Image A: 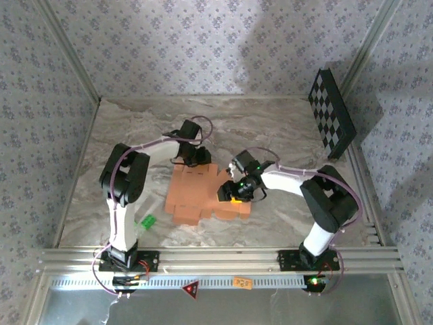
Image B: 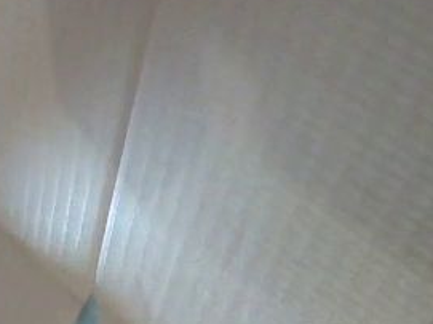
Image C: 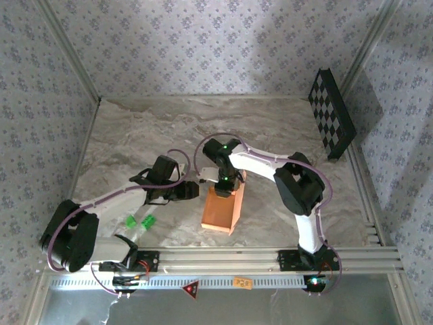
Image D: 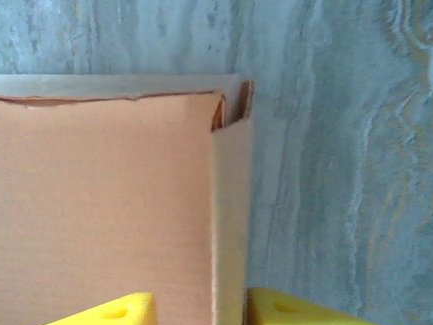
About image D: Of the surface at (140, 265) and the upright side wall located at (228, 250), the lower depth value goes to the upright side wall located at (228, 250).
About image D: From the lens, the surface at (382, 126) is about 9.9 cm away.
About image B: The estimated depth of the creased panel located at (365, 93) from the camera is 8.5 cm.
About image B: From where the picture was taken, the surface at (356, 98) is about 8.6 cm away.
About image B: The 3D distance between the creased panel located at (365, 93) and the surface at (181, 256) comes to 5.1 cm.
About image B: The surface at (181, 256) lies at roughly 11.8 cm from the camera.
